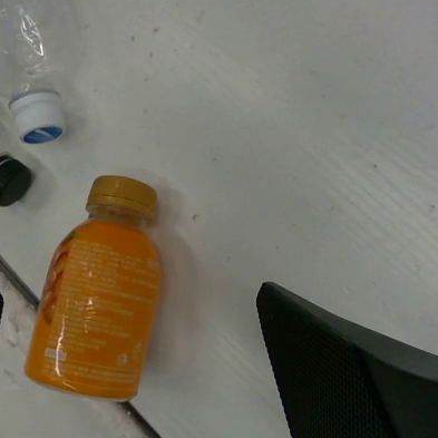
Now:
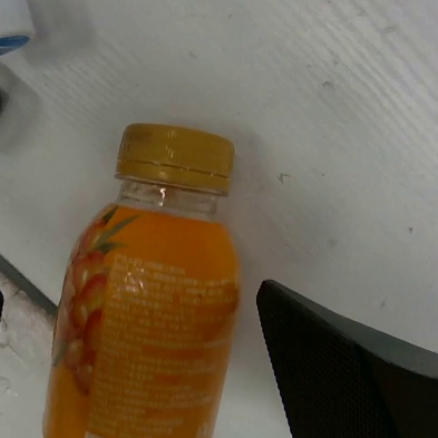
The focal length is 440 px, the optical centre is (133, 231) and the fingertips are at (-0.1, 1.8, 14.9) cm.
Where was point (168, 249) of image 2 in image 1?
[104, 237]
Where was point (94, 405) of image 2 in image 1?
[52, 328]
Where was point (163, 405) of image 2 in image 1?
[93, 328]
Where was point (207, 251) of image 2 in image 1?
[129, 241]
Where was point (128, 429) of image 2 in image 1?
[71, 343]
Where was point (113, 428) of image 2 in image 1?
[62, 342]
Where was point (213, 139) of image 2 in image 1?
[142, 185]
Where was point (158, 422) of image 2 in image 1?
[90, 340]
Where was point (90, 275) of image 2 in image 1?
[60, 254]
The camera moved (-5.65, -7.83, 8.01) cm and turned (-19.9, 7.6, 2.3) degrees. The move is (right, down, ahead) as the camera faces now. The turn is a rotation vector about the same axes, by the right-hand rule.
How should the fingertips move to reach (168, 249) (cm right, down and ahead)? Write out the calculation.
Same point in image 1: (104, 237)
Lens distortion: small
With the camera's turn undone = (104, 237) rotated by (19.9, -7.6, -2.3) degrees = (37, 79)
Disparity in y = 79 - 249 = -170 px
Pixels from centre = 79 - 231 = -152 px
Depth = (focal length × move down - pixels from centre × move ahead) / disparity = (440 × (-7.83) - (-152) × 8.01) / (-170) = (-3445.2 - (-1217.52)) / (-170) = -2227.68 / (-170) = 13.1 cm
Right of the camera = (x - centre x) × depth / focal length = (168 - 133) × 13.1 / 440 = 1.0 cm
Down from the camera = (y - centre y) × depth / focal length = (249 - 231) × 13.1 / 440 = 0.5 cm
Offset = (right, down, depth) - fingertips = (1.0, 0.5, 13.1) - (-0.1, 1.8, 14.9) = (1.1, -1.3, -1.8) cm
If I closed now, would that point be between the fingertips? no
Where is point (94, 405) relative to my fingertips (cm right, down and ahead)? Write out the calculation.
Same point in image 1: (52, 328)
Lens distortion: small
With the camera's turn undone = (52, 328) rotated by (19.9, -7.6, -2.3) degrees = (-8, 178)
Disparity in y = 178 - 405 = -227 px
Pixels from centre = 178 - 231 = -53 px
Depth = (focal length × move down - pixels from centre × move ahead) / disparity = (440 × (-7.83) - (-53) × 8.01) / (-227) = (-3445.2 - (-424.53)) / (-227) = -3020.67 / (-227) = 13.3 cm
Right of the camera = (x - centre x) × depth / focal length = (94 - 133) × 13.3 / 440 = -1.2 cm
Down from the camera = (y - centre y) × depth / focal length = (405 - 231) × 13.3 / 440 = 5.3 cm
Offset = (right, down, depth) - fingertips = (-1.2, 5.3, 13.3) - (-0.1, 1.8, 14.9) = (-1.1, 3.5, -1.6) cm
If I closed now, would that point be between the fingertips? maybe
